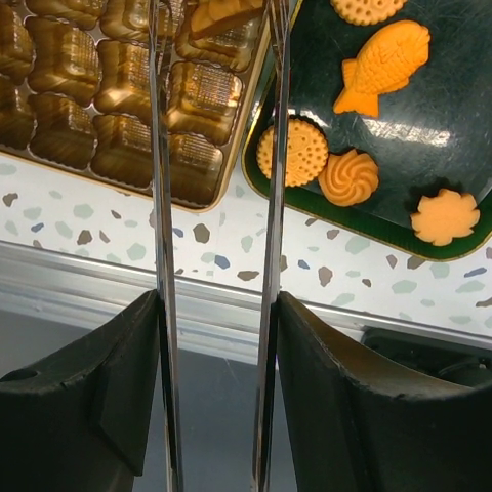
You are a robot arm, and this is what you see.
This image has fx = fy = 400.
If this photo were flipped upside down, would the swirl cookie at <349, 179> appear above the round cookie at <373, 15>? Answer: yes
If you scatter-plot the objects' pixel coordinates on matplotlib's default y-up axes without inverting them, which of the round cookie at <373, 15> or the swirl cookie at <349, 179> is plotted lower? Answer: the round cookie
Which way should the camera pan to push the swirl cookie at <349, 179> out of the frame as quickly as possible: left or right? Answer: left
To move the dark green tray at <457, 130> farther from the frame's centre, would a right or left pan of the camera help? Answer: left
